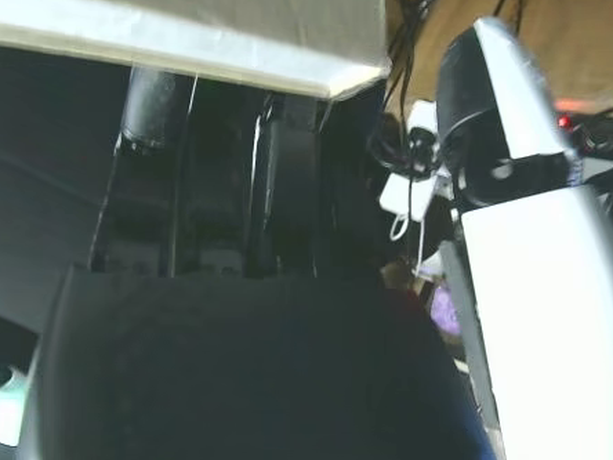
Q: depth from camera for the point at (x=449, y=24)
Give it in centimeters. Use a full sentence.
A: The range from the camera to the point at (x=449, y=24) is 56.2 cm.
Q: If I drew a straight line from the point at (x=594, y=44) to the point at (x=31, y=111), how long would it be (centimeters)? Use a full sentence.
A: The segment joining the point at (x=594, y=44) and the point at (x=31, y=111) has a length of 56.2 cm.
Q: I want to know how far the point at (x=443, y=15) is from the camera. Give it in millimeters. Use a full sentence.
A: The estimated depth of the point at (x=443, y=15) from the camera is 580 mm.
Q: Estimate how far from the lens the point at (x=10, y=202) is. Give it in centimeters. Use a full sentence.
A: From the viewpoint of this photo, the point at (x=10, y=202) is 43.6 cm away.
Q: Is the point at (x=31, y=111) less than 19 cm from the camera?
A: No
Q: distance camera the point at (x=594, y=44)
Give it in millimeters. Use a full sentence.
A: In this image, the depth of the point at (x=594, y=44) is roughly 419 mm.
